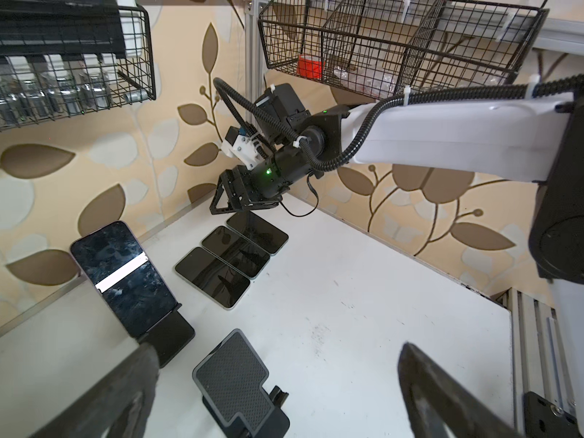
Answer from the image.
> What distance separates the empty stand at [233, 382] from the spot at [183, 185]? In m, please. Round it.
Around 0.46 m.
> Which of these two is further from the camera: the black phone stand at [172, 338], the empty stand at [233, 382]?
The black phone stand.
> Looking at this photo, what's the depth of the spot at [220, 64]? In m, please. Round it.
Around 0.55 m.
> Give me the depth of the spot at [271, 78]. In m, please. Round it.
Around 0.64 m.
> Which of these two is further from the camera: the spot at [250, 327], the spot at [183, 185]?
The spot at [183, 185].
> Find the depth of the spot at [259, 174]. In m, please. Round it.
Around 0.40 m.
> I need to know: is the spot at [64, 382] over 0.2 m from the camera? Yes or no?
Yes.
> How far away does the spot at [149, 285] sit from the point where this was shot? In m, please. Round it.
Around 0.34 m.
